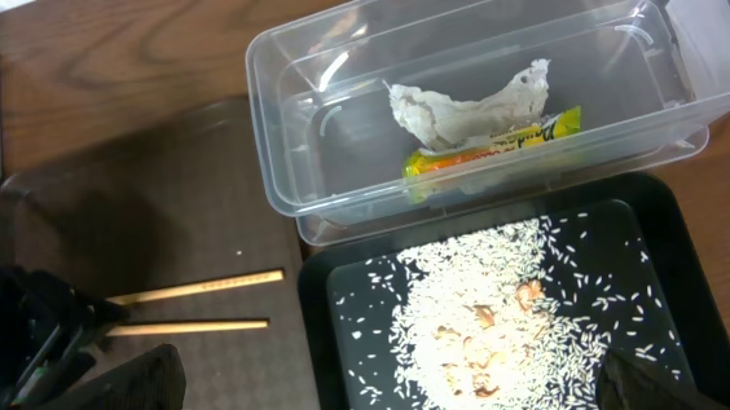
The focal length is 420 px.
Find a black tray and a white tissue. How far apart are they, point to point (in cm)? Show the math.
Black tray: at (642, 194), depth: about 30.5 cm
White tissue: at (442, 120), depth: about 33.0 cm
Difference across the image: about 15.5 cm
Depth difference = 33.0 - 30.5 = 2.5 cm
Straight-line distance = sqrt(difference across the image^2 + depth difference^2) = sqrt(15.5^2 + 2.5^2) = 15.7 cm
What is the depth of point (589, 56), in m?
0.349
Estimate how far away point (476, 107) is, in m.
0.328
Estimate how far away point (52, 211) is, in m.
0.404
